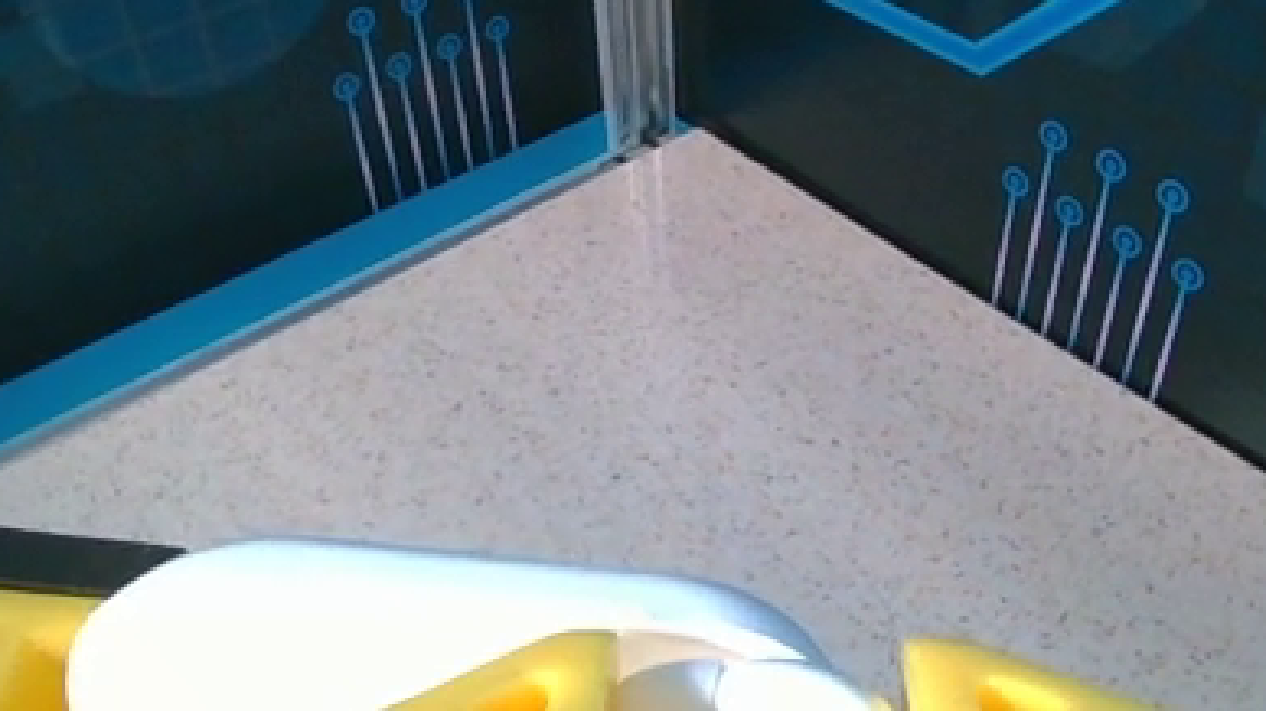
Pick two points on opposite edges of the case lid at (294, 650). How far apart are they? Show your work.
True size: about 4.6 cm
Endpoints: (68, 696), (666, 575)
Apparent size = sqrt((666 - 68)^2 + (696 - 575)^2) = 610 px
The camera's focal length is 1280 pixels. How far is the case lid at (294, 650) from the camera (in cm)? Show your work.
Distance from the camera = focal length * true size / apparent size = 1280 * 4.6 / 610 = 9.7 cm
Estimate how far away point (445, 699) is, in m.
0.08
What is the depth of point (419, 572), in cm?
9.8
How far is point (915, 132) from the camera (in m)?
0.76
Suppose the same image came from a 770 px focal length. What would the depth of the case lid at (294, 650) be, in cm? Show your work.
Distance from the camera = focal length * true size / apparent size = 770 * 4.6 / 610 = 5.8 cm
